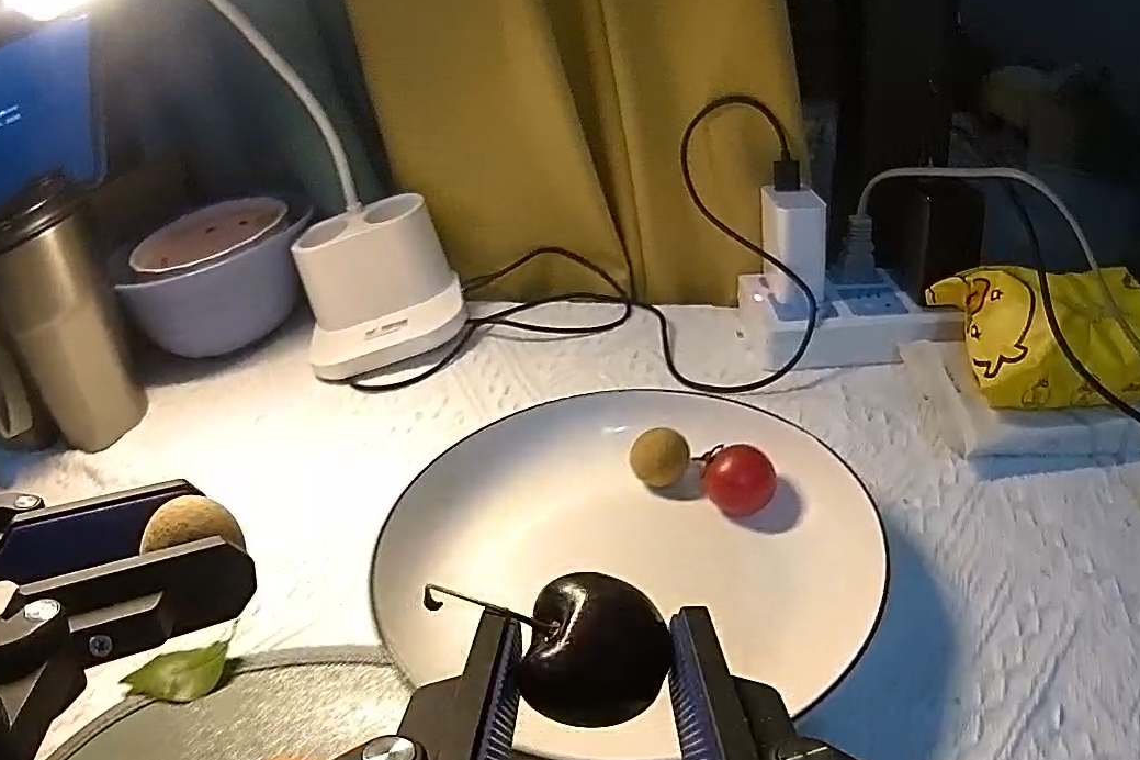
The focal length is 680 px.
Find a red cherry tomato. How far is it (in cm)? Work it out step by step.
Location: (740, 479)
Edge pixels: (722, 446), (756, 513)
Size in the image = √((756 - 722)² + (513 - 446)²) = 75 px
Real size ≈ 2.9 cm
Distance from the camera = focal length · real size / size in the image = 680 · 2.9 / 75 = 26.3 cm
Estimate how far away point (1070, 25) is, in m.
0.297
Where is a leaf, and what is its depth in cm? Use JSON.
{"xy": [180, 671], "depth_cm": 22.3}
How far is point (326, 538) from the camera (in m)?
0.283
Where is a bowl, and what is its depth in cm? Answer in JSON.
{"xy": [213, 281], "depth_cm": 35.9}
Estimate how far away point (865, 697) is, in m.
0.198
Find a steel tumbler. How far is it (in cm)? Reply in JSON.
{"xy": [54, 325], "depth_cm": 29.4}
